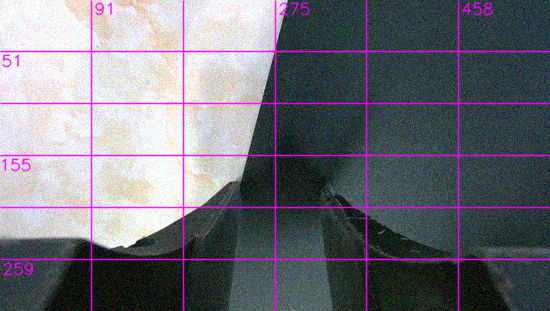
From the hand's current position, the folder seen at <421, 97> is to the right.
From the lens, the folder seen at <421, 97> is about 141 mm away.
